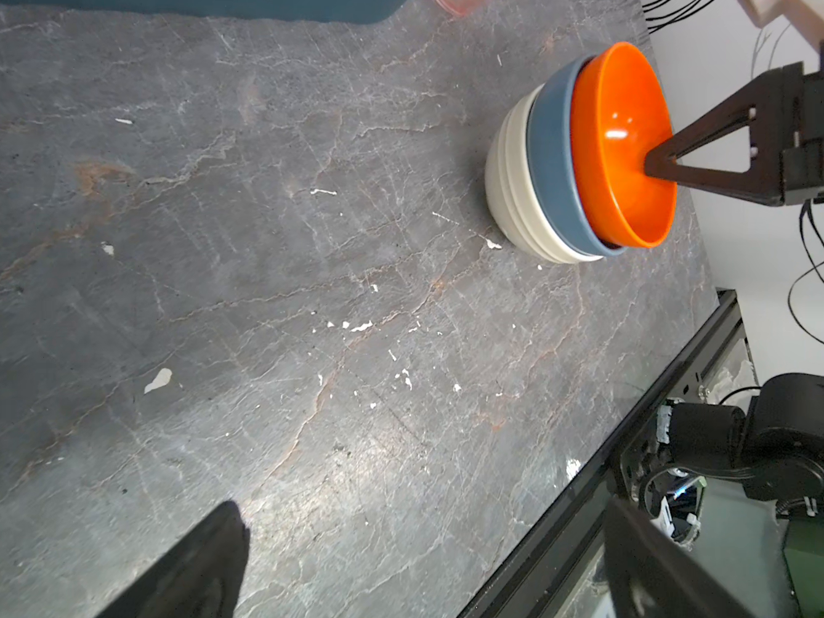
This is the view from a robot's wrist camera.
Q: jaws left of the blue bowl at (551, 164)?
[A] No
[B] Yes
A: [B]
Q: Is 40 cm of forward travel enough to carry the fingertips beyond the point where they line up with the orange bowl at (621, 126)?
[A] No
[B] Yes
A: [B]
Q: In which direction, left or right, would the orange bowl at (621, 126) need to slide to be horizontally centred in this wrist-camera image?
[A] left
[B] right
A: [A]
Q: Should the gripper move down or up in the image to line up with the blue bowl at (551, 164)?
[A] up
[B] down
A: [A]
